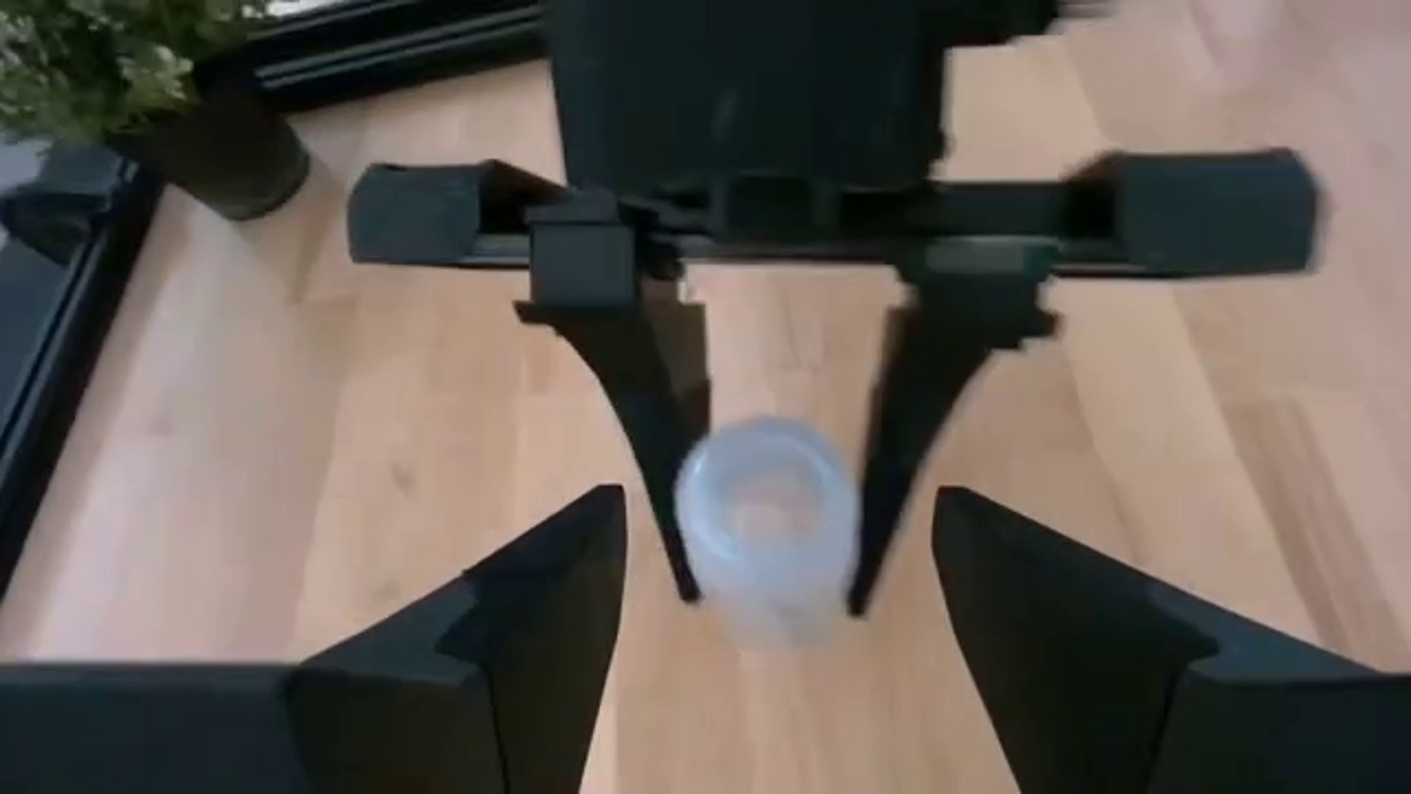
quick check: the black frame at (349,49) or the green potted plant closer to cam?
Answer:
The green potted plant
